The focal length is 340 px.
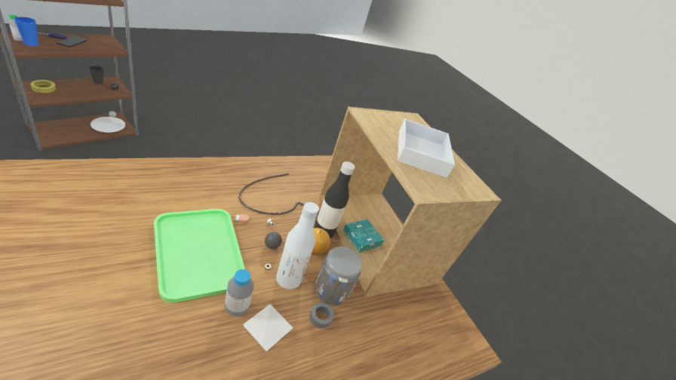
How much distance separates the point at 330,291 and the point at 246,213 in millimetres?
331

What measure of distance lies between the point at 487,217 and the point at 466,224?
0.05m

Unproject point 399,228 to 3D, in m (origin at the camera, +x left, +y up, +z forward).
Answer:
(-0.187, -0.118, 1.048)

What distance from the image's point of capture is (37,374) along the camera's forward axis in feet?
1.78

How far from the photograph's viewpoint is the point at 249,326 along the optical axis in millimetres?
692

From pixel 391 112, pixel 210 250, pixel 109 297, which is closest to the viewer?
pixel 109 297

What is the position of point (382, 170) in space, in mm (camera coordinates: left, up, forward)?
(-139, 63, 1087)

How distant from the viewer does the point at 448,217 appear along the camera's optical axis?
714mm

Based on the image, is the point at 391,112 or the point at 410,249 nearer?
the point at 410,249

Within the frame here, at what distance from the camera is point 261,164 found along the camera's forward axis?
111.0 cm

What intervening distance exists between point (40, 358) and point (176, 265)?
0.26 meters

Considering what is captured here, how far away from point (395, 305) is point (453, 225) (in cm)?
24.8

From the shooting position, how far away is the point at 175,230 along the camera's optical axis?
2.687ft

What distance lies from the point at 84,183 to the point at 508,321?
2056 mm

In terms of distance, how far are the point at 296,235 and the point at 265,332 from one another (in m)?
0.20

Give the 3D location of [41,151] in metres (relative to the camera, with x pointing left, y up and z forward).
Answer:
(1.652, 0.213, 1.919)

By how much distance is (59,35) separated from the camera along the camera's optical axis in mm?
1837

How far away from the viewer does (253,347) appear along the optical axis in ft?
2.18

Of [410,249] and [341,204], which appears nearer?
[410,249]

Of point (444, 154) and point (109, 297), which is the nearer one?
point (109, 297)

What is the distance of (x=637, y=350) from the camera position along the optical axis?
6.648 ft

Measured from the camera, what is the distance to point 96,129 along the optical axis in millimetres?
2137

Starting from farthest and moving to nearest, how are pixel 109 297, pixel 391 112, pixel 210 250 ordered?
pixel 391 112
pixel 210 250
pixel 109 297
